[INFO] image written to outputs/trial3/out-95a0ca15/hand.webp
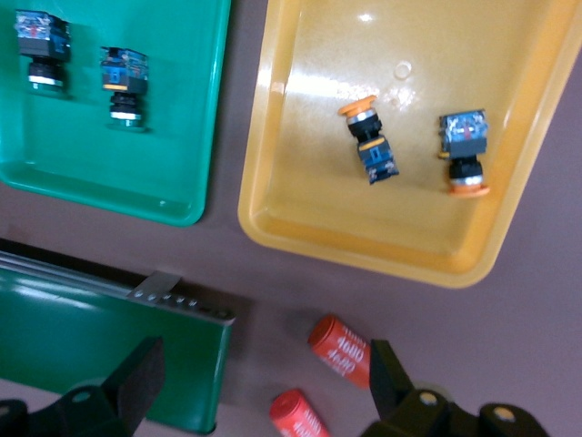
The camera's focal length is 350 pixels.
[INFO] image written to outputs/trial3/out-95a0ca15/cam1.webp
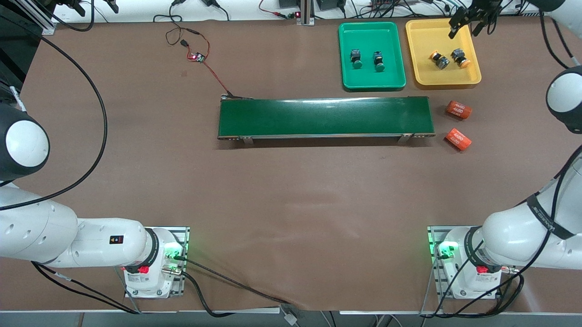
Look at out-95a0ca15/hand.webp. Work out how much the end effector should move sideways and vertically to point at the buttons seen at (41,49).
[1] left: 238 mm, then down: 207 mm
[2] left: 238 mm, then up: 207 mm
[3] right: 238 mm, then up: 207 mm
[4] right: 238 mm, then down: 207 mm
2

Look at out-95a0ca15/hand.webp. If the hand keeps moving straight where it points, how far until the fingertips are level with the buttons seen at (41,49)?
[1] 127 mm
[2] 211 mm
2

